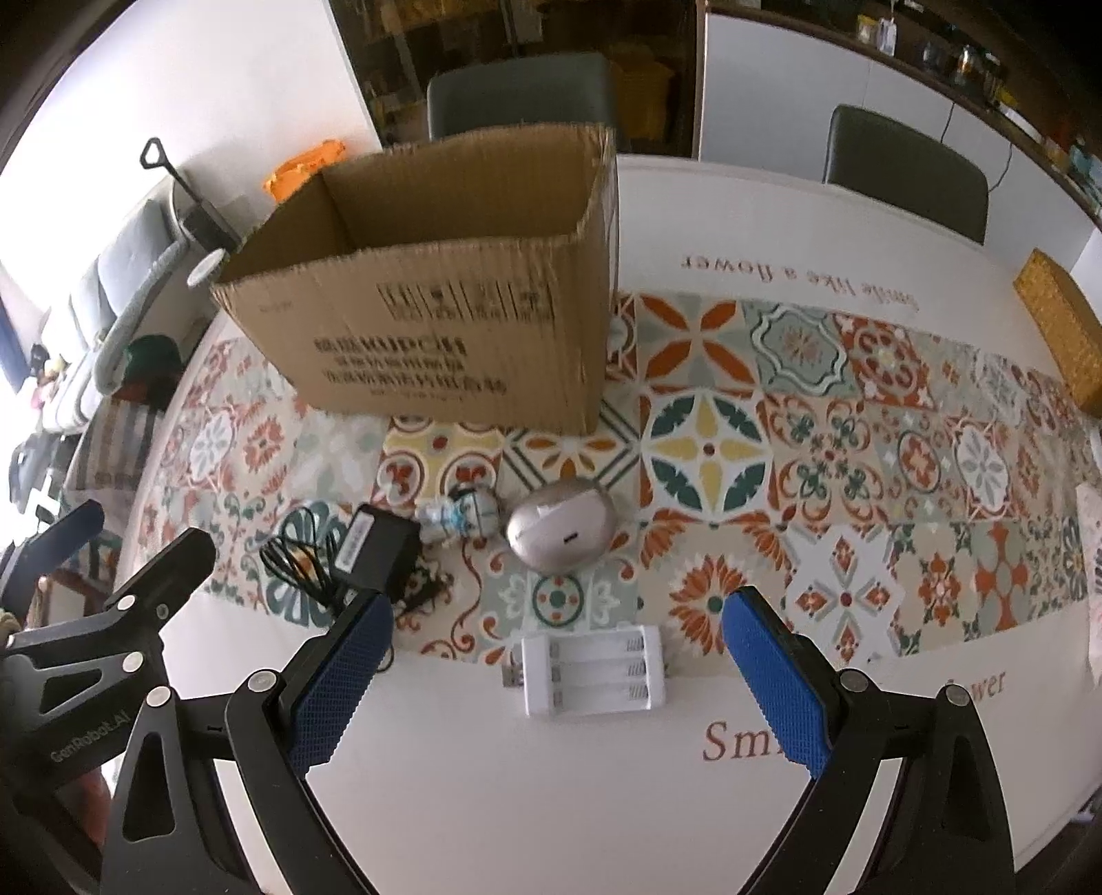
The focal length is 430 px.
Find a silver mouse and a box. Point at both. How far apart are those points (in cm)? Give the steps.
Silver mouse: at (564, 523), depth ≈ 22.6 cm
Box: at (441, 281), depth ≈ 16.3 cm
Gap across the image ≈ 12.1 cm
Depth gap = 22.6 - 16.3 = 6.3 cm
Distance = √(gap across the image² + depth gap²) = √(12.1² + 6.3²) = 13.6 cm
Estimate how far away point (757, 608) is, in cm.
9.2
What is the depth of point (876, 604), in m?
0.208
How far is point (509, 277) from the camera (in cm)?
15.8
